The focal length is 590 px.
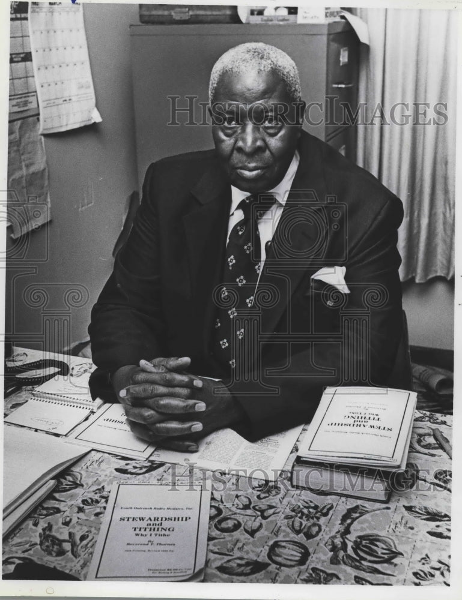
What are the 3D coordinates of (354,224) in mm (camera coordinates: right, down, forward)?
(250, -153, 1188)

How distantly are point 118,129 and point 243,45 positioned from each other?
318 mm

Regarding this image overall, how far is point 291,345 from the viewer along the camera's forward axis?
118cm

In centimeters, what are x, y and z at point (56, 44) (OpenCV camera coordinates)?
(-35, -52, 118)

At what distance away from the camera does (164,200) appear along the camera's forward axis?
49.8 inches

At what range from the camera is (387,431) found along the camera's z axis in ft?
3.24

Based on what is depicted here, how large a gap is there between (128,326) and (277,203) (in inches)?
16.0

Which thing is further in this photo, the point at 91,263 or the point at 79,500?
the point at 91,263

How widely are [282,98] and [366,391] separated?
586mm

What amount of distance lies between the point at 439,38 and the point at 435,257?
17.7 inches

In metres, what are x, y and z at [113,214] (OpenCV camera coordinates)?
(-0.25, -0.18, 1.23)

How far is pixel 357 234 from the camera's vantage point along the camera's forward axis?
1.18 meters

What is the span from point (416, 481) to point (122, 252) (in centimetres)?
73

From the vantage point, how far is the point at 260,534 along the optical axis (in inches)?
36.8

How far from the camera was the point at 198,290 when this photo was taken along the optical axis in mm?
1229

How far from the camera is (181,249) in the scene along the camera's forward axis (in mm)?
1257

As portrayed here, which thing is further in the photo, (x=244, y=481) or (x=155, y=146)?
(x=155, y=146)

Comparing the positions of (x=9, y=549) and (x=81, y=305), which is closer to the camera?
(x=9, y=549)

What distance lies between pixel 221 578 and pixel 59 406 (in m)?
0.45

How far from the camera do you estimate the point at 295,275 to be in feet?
3.88

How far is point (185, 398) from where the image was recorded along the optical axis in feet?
3.62
